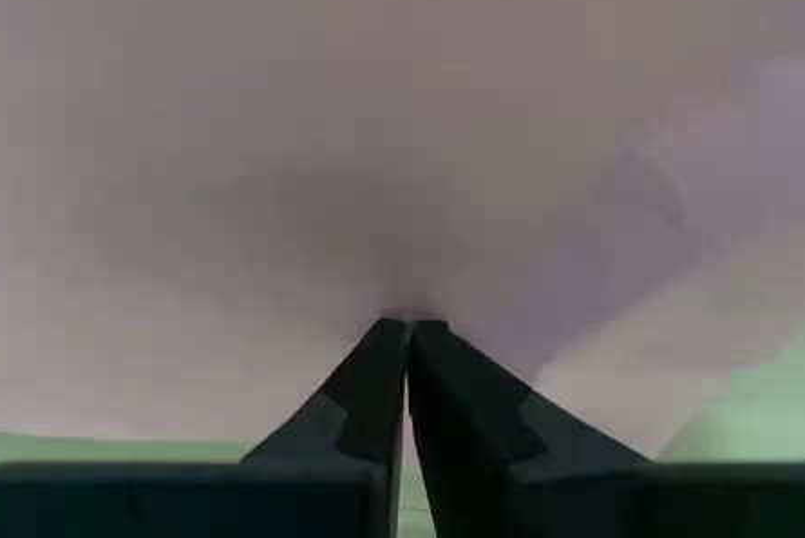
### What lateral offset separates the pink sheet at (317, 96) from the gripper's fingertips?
Roughly 1.6 centimeters to the left.

